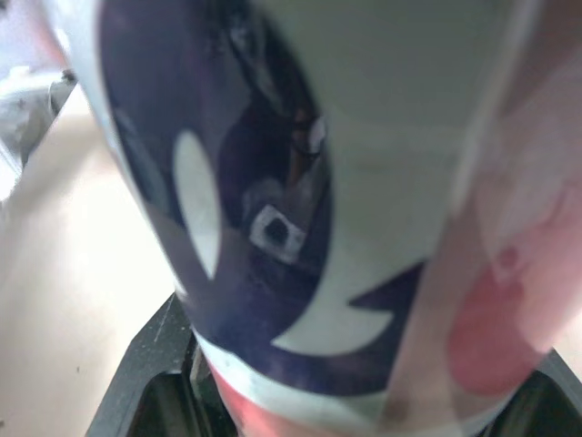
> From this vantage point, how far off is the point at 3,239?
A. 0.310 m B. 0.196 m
B
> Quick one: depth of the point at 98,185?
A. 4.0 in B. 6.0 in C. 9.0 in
C
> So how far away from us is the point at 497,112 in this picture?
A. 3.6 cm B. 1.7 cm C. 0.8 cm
A
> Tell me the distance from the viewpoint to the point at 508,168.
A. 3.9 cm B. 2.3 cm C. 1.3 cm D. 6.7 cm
A
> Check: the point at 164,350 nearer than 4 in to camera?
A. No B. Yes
B
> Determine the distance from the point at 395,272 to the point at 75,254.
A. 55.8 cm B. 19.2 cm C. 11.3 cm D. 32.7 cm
B
